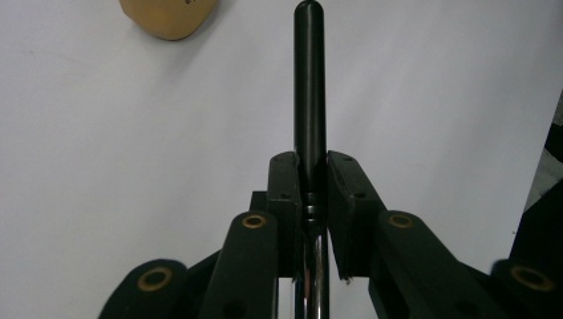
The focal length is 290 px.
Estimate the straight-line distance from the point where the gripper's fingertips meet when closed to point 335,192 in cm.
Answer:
3.0

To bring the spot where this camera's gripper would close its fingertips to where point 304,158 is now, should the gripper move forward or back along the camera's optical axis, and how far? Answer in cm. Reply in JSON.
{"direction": "back", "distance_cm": 2.2}

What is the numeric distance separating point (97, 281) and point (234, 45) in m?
0.203

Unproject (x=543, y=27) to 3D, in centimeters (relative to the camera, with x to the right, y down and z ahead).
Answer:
(21.5, -10.8, 23.5)

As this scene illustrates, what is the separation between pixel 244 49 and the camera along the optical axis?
0.242 m

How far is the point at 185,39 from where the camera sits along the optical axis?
248 millimetres

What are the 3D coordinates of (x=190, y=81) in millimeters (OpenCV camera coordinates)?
(-75, -64, 235)

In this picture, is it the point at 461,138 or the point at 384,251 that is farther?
the point at 461,138

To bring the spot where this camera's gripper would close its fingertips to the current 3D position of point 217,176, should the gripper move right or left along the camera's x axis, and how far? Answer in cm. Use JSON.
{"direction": "left", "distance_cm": 5.7}

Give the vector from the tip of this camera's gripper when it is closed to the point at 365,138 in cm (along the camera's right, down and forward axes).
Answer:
(5.3, -2.3, 10.1)

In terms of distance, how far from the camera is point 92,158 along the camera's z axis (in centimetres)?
21.9

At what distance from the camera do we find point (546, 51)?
229 mm

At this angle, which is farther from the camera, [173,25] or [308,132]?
[173,25]

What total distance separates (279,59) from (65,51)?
0.188 m

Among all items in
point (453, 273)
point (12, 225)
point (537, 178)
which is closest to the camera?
point (453, 273)

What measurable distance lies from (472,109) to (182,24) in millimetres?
235

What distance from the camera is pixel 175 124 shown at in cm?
22.4

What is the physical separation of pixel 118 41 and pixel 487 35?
313 millimetres

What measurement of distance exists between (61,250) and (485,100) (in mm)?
329

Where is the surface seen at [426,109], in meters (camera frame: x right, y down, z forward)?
(0.111, -0.038, 0.219)

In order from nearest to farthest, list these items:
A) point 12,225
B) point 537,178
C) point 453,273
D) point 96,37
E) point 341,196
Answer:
point 453,273 → point 341,196 → point 12,225 → point 96,37 → point 537,178

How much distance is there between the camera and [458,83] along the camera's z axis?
0.224 metres

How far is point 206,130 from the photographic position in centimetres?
22.2

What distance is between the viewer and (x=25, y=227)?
0.673 ft

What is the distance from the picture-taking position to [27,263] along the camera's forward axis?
19.8 cm

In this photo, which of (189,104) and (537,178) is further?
(537,178)

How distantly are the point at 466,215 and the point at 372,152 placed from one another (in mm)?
76
